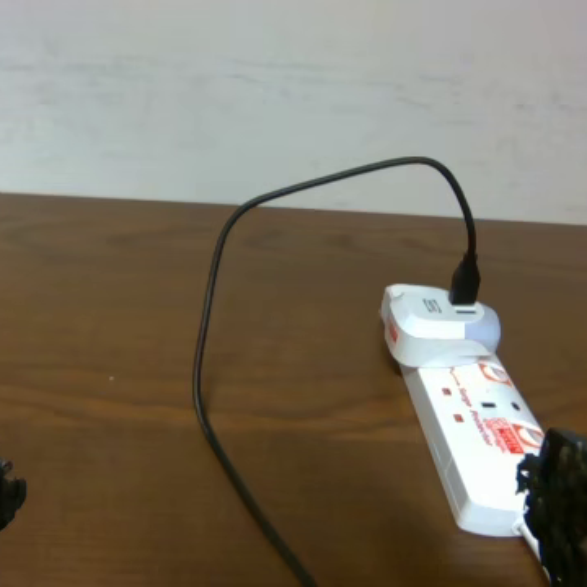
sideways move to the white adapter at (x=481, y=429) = right by 0.124 meters
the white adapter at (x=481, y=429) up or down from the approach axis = down
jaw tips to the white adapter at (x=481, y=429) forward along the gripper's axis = 0.165 meters
